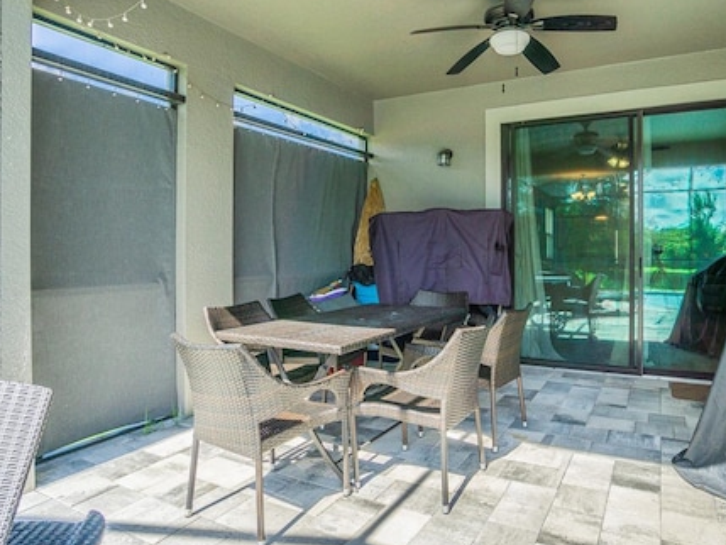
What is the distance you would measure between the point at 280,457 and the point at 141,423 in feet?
3.86

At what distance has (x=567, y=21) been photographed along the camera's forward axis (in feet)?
9.40

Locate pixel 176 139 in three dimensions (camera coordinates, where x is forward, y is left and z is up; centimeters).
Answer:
(375, 130, 96)

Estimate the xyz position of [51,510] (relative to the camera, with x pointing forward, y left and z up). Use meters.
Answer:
(2.57, 1.40, -1.09)

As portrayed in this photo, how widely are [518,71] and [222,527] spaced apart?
14.6 ft

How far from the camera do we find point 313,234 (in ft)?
16.4

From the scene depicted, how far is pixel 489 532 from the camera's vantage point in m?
2.11

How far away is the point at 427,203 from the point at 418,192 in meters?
0.17

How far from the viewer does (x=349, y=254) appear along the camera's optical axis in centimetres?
550

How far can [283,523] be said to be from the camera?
7.57 ft

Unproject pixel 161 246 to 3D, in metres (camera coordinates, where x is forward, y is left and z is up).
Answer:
(3.69, 1.37, 0.19)

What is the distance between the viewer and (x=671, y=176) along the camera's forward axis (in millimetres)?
4250

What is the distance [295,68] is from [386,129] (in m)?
1.43

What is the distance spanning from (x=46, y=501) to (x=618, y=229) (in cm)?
464

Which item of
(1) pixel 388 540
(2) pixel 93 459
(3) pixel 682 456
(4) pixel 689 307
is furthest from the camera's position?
(4) pixel 689 307

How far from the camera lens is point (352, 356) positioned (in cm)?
377

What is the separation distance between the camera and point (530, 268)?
16.5 ft

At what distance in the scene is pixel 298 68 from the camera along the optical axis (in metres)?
4.78

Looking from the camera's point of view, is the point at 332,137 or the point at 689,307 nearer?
the point at 689,307

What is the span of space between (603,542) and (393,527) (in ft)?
2.90

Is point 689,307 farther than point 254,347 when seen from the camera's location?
Yes

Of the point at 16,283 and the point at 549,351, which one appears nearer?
the point at 16,283

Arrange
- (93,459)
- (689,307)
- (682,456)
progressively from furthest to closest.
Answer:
(689,307) > (93,459) > (682,456)
